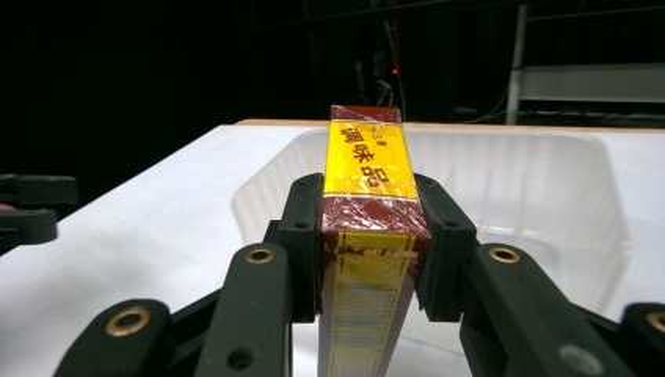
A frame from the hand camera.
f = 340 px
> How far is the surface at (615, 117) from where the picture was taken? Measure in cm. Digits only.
169.3
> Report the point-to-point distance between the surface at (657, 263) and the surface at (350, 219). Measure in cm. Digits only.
28.3
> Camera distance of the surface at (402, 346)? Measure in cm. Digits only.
22.5
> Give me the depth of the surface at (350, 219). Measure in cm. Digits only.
8.1
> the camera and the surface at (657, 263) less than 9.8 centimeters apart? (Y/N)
N
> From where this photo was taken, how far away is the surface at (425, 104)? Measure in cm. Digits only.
193.6
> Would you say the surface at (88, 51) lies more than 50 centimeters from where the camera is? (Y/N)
Y
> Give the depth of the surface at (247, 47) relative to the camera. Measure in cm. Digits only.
142.9
